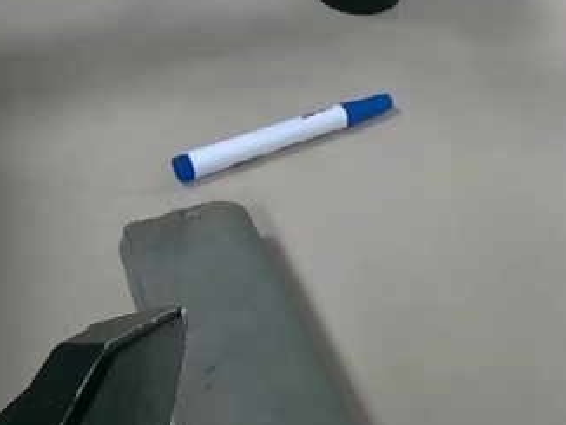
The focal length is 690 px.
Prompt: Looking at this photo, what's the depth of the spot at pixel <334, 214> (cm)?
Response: roughly 33.8 centimetres

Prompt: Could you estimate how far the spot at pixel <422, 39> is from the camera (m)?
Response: roughly 0.440 metres

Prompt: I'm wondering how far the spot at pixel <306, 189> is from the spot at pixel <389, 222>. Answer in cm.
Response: roughly 4.6 centimetres

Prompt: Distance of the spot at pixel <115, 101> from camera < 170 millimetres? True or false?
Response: false

